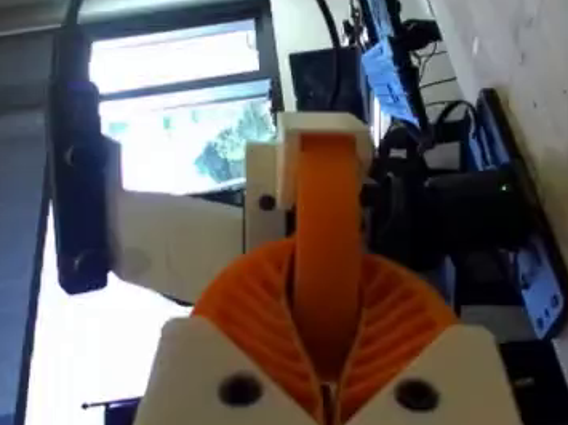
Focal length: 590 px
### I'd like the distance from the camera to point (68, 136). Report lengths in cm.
About 33.3 cm.

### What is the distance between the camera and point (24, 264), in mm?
It's about 2488 mm away.

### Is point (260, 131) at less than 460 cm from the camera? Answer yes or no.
yes

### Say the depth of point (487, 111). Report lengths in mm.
The depth is 468 mm.

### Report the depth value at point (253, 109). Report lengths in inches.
Somewhere near 115.3 in.

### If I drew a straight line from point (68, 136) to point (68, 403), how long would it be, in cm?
Somewhere around 214.7 cm.

